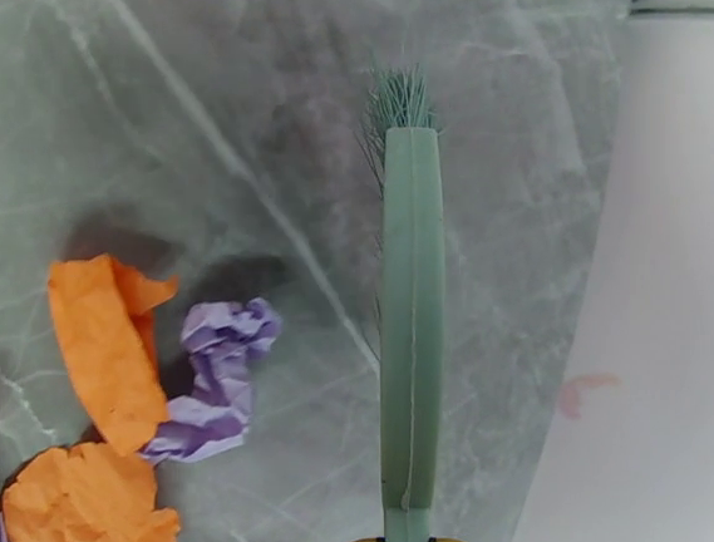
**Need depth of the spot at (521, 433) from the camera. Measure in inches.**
Maybe 12.4 in.

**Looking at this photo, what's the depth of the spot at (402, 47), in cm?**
The spot at (402, 47) sits about 20.6 cm away.

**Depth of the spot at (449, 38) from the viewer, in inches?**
8.7 in, roughly.

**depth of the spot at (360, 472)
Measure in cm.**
It's about 23.4 cm away.

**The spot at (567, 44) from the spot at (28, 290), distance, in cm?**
Estimated: 30.2 cm.

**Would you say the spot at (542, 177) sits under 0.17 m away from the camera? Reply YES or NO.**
NO

